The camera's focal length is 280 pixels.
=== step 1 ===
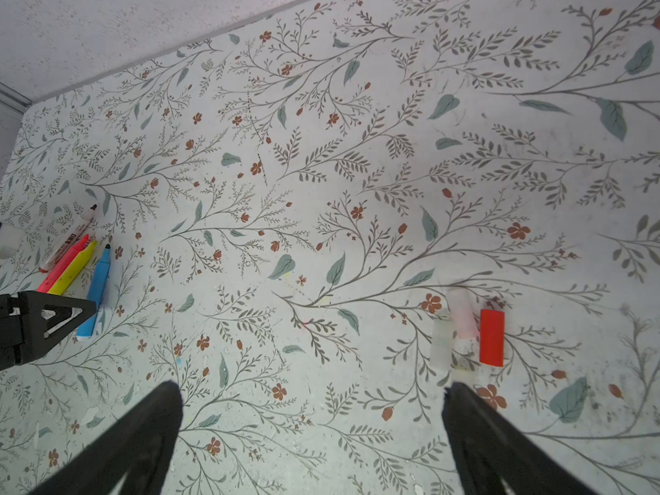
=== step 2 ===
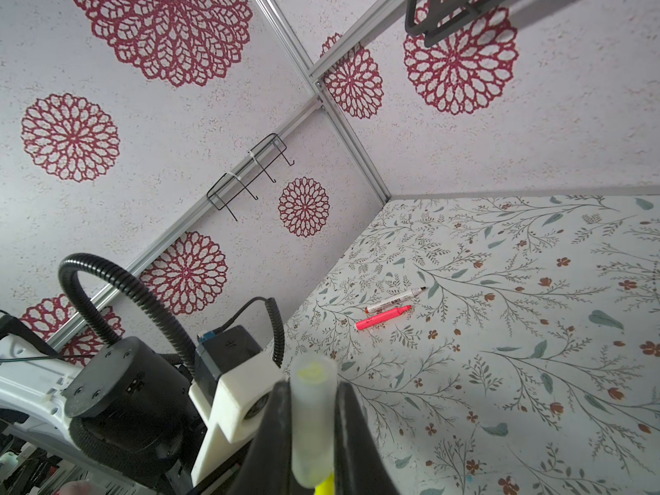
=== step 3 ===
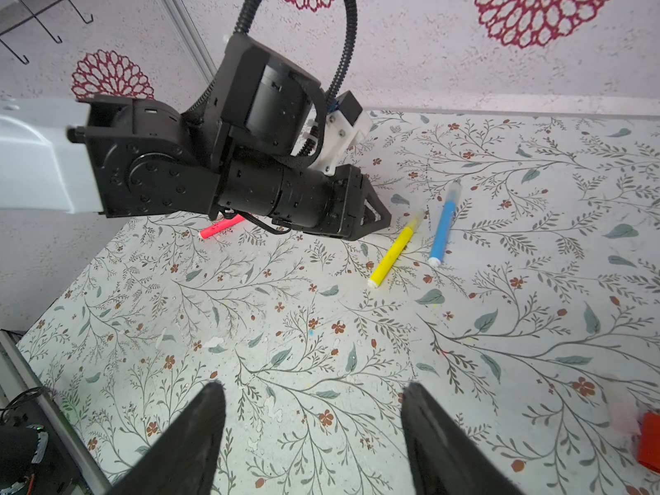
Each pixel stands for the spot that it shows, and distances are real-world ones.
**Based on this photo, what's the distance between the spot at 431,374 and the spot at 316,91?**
287 mm.

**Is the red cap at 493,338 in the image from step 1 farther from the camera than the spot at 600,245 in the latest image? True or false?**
False.

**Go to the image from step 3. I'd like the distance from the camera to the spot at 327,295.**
390 mm.

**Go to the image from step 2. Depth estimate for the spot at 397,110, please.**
685 mm.

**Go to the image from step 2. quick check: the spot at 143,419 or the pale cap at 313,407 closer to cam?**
The pale cap at 313,407.

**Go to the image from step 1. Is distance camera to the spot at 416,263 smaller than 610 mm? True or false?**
True.

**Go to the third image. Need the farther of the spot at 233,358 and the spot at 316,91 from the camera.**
The spot at 233,358.

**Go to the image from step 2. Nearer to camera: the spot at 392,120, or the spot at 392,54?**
The spot at 392,54.

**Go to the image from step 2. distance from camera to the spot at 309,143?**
822 mm.

